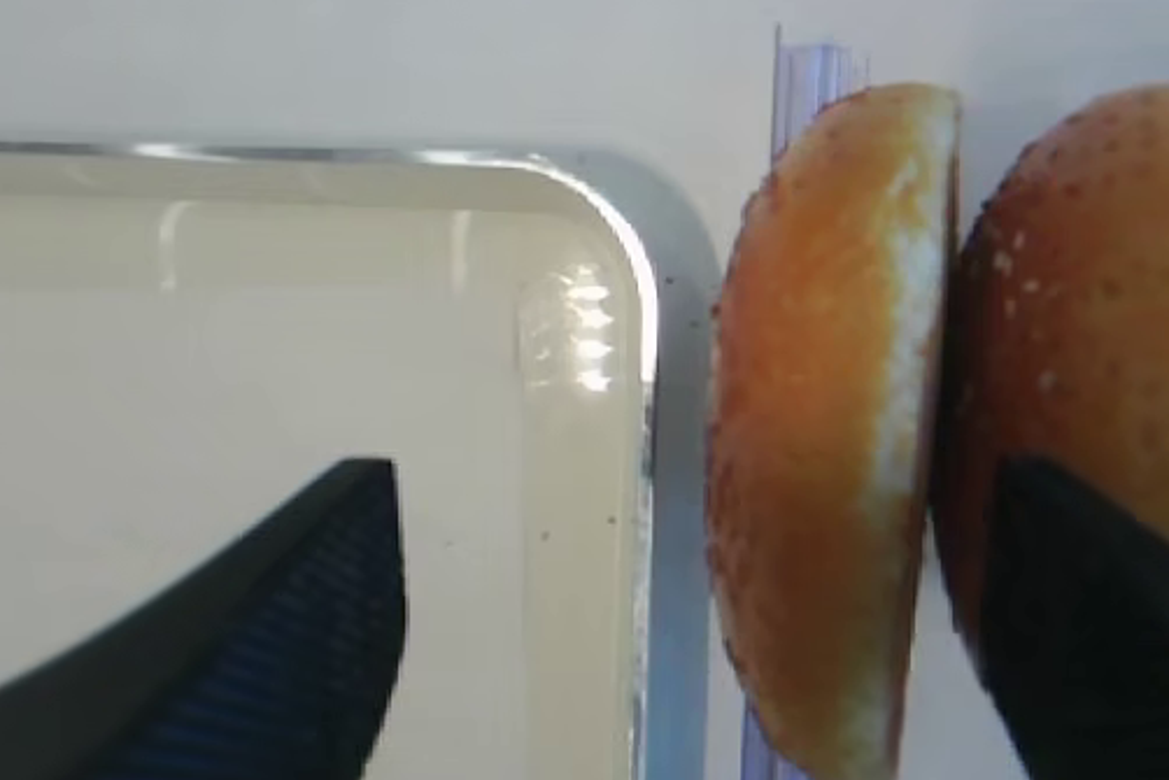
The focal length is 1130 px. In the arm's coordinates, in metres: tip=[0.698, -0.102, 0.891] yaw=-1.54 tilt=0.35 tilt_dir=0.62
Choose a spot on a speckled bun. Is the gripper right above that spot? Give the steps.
Speckled bun: at (1144, 338)
Spot straight below the gripper: (707, 510)
Error right in the picture ≈ 0.047 m
Error up in the picture ≈ 0.021 m
Picture right, in the arm's axes = (cos(yaw), sin(yaw)) = (cos(-1.54), sin(-1.54)) = (0.031, -1.000)
Picture up, in the arm's axes = (-sin(yaw), cos(yaw)) = (1.000, 0.031)
Move = error right × picture right + error up × picture up = 0.047 × (0.031, -1.000) + 0.021 × (1.000, 0.031) = (0.022, -0.046) m
New position = tip + move = (0.698, -0.102) + (0.022, -0.046) = (0.720, -0.148) m
Distance to move = √(0.022² + (-0.046)²) = 0.051 m
Lined up (within 0.02 m)? 0.051 ≥ 0.02, so no
